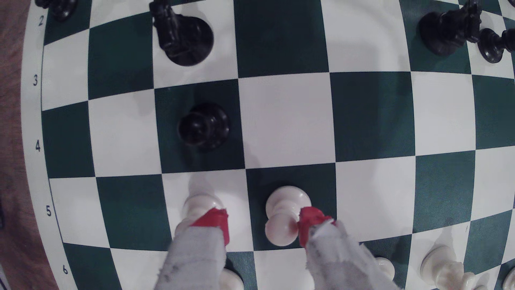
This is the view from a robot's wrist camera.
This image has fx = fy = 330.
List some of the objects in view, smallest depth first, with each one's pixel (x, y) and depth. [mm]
- black chess pawn: [206, 126], 108 mm
- black chess pawn: [186, 41], 109 mm
- black chess pawn: [442, 33], 111 mm
- black chess pawn: [491, 46], 118 mm
- green and white chessboard: [344, 103], 131 mm
- white chess pawn: [385, 265], 136 mm

